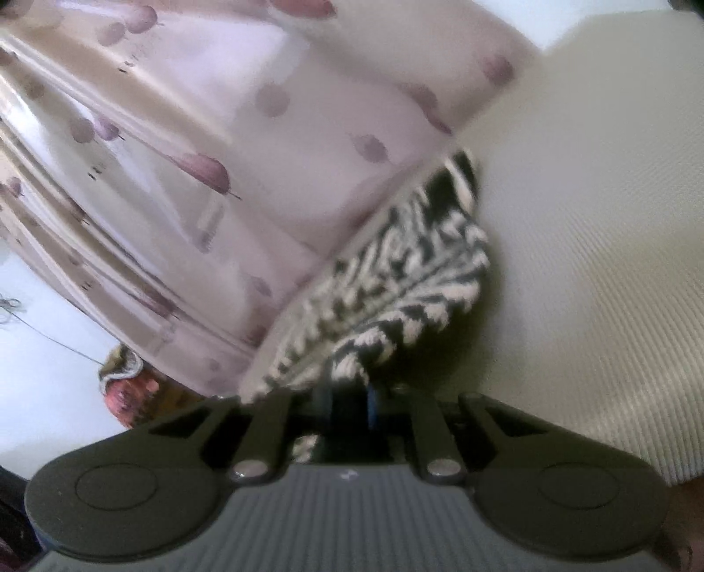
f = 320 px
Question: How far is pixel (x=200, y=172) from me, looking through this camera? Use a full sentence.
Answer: Pixel (x=200, y=172) lies at roughly 64.7 cm from the camera.

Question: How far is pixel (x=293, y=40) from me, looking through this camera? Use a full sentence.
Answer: Pixel (x=293, y=40) lies at roughly 50.4 cm from the camera.

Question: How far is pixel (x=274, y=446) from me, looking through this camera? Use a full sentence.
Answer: Pixel (x=274, y=446) lies at roughly 6.2 cm from the camera.

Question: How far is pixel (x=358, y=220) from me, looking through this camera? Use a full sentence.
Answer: Pixel (x=358, y=220) lies at roughly 72.5 cm from the camera.

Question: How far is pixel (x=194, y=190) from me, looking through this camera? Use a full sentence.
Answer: Pixel (x=194, y=190) lies at roughly 77.1 cm from the camera.

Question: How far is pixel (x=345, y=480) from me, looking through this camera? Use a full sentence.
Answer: Pixel (x=345, y=480) lies at roughly 5.3 cm from the camera.

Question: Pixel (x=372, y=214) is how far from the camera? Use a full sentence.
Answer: Seen from the camera, pixel (x=372, y=214) lies at a depth of 71.0 cm.

